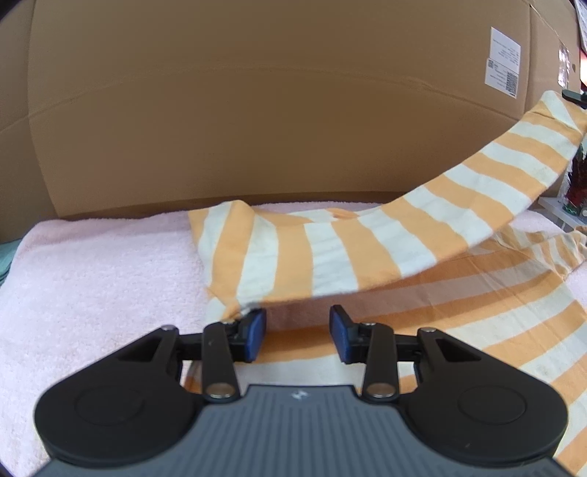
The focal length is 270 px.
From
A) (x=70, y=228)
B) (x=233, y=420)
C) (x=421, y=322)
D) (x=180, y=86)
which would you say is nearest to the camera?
(x=233, y=420)

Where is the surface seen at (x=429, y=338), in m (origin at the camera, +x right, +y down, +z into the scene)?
(0.048, 0.035, 0.092)

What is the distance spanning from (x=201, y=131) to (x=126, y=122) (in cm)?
8.4

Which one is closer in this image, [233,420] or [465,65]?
[233,420]

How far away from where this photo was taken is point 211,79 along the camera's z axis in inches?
8.38

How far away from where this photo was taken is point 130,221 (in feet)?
0.90

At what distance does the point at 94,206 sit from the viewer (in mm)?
260

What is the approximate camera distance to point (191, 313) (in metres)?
0.17

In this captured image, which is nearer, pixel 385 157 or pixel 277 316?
pixel 277 316

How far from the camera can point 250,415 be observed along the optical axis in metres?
0.05

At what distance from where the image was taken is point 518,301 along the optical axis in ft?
0.59

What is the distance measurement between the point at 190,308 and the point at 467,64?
38.1cm

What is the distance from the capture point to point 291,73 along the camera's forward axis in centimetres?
22.2

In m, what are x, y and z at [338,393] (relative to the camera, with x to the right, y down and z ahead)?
(0.009, 0.038, 0.062)

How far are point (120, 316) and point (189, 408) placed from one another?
0.515 ft

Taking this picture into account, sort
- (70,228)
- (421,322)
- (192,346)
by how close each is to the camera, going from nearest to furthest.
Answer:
(192,346)
(421,322)
(70,228)

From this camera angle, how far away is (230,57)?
0.20 m

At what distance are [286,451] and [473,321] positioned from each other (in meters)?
0.18

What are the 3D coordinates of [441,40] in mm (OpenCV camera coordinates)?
(154, -225, 210)

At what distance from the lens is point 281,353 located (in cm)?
15.1

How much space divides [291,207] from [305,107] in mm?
112

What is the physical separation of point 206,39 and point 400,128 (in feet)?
0.73
